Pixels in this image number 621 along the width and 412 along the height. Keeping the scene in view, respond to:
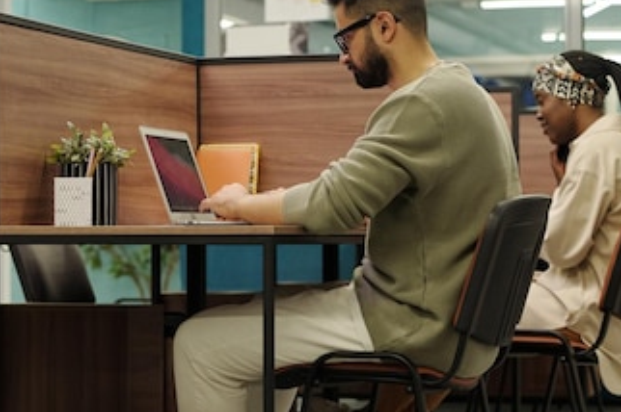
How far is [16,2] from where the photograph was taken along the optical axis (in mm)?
10868

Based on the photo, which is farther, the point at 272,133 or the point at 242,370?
the point at 272,133

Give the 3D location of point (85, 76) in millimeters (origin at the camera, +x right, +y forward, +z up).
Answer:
(-521, 3795, 302)

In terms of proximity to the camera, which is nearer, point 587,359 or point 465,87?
point 465,87

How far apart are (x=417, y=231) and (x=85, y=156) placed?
2.43 feet

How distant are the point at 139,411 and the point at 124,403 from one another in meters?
0.05

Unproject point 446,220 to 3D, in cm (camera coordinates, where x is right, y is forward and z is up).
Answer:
(28, 341, -3)

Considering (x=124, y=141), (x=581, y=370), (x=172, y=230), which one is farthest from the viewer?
(x=581, y=370)

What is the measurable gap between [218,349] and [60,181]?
20.2 inches

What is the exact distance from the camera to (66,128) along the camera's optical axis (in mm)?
3671

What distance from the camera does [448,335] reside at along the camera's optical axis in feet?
11.2

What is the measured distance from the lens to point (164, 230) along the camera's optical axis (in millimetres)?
3146

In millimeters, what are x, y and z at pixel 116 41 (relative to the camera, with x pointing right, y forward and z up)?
(-472, 3991, 402)

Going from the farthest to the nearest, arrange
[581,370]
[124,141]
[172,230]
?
[581,370], [124,141], [172,230]

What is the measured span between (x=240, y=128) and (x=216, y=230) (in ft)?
5.08

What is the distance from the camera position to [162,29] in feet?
40.3

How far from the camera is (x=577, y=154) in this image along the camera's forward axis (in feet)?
16.1

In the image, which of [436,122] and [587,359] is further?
[587,359]

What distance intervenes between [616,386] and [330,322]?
1.52 m

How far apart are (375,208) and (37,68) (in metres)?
0.83

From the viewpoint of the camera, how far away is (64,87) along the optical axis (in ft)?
12.1

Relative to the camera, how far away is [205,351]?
3363 millimetres

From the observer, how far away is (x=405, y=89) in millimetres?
3371
